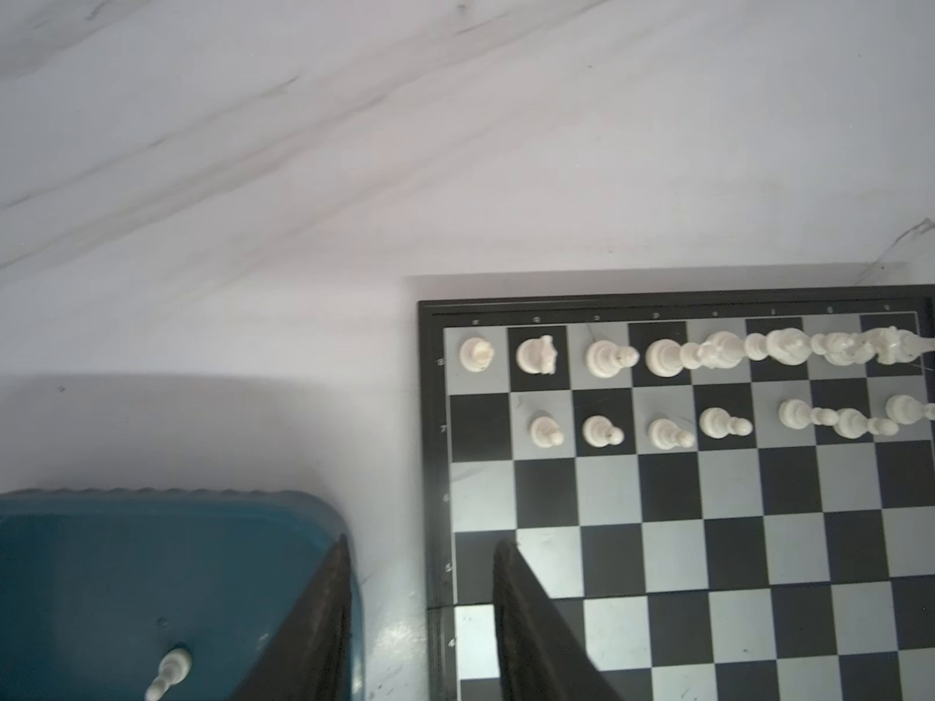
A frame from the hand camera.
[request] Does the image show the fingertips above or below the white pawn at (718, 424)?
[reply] below
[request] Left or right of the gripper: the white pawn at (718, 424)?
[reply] right
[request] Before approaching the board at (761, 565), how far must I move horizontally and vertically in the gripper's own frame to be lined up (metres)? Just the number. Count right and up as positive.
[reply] [0.193, -0.118]
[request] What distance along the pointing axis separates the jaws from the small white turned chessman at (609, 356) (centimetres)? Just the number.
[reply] 11.9
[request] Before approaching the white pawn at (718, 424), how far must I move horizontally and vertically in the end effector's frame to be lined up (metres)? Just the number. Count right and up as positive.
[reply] [0.166, -0.049]
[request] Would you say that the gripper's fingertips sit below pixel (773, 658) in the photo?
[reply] no
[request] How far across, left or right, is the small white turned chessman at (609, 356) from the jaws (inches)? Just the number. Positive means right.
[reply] 3.9
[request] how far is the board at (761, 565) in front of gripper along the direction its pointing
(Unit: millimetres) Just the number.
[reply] 82
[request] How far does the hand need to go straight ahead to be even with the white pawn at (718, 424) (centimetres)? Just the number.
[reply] 11.3
